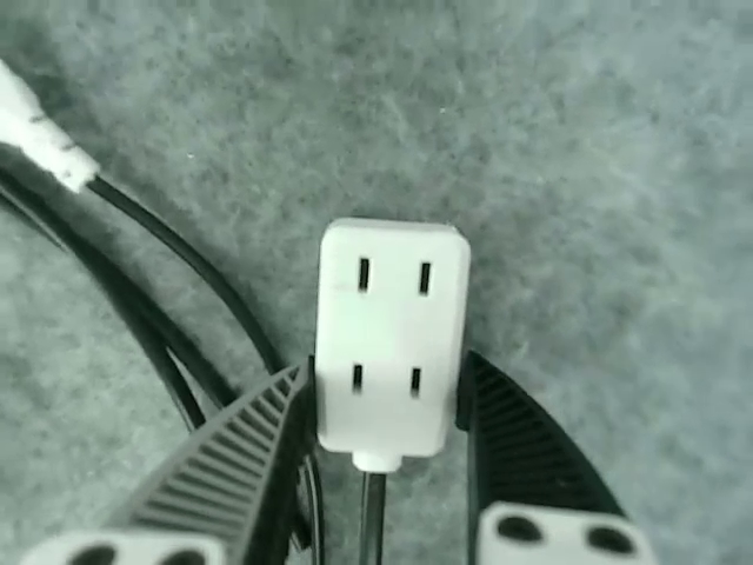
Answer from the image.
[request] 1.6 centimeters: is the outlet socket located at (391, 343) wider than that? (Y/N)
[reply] Y
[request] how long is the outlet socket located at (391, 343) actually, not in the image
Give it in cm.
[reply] 5.4 centimeters
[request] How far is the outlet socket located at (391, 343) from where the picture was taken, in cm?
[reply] 10.7 centimeters
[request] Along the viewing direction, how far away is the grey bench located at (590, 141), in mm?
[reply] 115 millimeters
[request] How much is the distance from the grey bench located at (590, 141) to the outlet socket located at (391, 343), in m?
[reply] 0.061 meters
